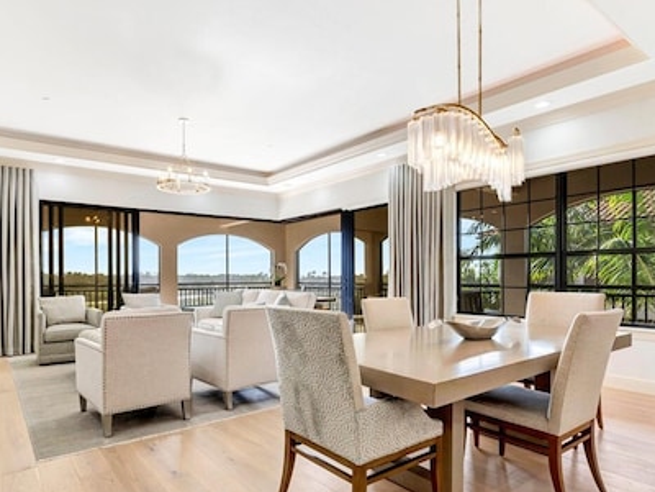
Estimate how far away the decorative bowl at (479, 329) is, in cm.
255.1
